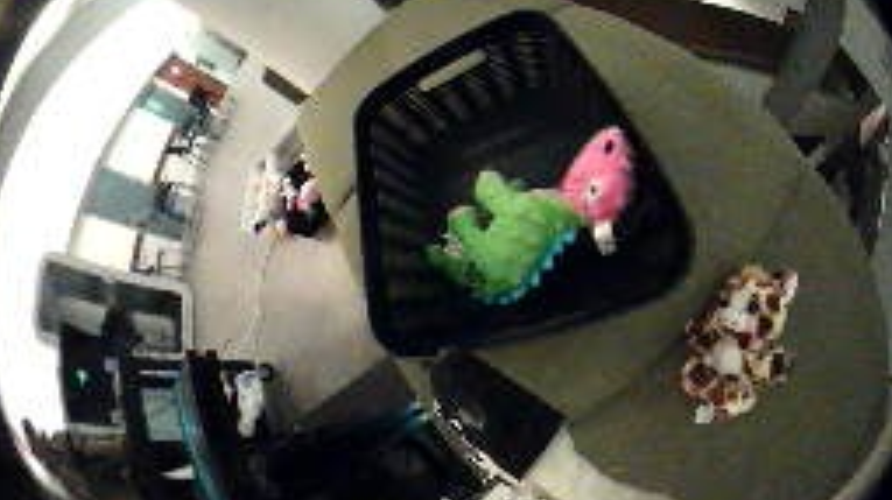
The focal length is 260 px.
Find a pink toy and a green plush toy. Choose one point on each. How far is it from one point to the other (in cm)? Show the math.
Pink toy: at (596, 187), depth ~ 20.1 cm
Green plush toy: at (498, 246), depth ~ 27.5 cm
Gap across the image ~ 8.7 cm
Depth gap = 27.5 - 20.1 = 7.4 cm
Distance = sqrt(gap across the image**2 + depth gap**2) = sqrt(8.7**2 + 7.4**2) = 11.4 cm
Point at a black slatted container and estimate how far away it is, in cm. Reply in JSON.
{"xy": [505, 99], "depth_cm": 40.9}
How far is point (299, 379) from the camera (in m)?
1.180
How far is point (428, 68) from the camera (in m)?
0.332
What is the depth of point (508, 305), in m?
0.327
